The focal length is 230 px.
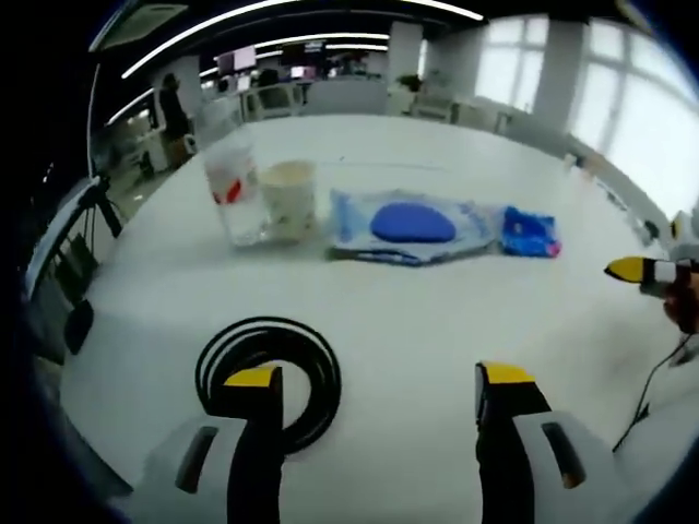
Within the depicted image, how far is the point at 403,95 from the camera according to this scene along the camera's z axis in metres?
2.391

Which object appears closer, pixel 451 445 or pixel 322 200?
pixel 451 445

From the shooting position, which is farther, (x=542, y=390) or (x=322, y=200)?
(x=322, y=200)

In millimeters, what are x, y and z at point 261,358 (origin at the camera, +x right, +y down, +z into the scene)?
(-93, 75, 169)

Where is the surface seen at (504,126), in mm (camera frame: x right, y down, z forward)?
(1767, -1917, 2308)

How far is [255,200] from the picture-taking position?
0.733ft

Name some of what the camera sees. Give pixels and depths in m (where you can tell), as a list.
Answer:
- small blue packet (530, 233): 0.304 m
- white table (437, 317): 0.211 m
- coiled black cable (326, 386)
- clear plastic cup (233, 193)
- paper cup (287, 199): 0.217 m
- standing person (173, 109)

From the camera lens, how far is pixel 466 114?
7.990 feet

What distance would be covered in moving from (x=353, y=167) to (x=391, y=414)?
16.37 inches

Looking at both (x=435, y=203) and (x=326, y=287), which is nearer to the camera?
(x=326, y=287)

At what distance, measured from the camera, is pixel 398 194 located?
1.060 ft

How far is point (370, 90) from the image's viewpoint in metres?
1.008

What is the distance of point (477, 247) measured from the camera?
0.267 m

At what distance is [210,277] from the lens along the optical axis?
222 millimetres

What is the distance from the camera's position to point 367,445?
131 mm

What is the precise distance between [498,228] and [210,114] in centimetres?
36.6

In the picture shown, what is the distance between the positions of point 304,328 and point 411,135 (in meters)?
0.669

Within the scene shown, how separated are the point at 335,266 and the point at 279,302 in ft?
0.236
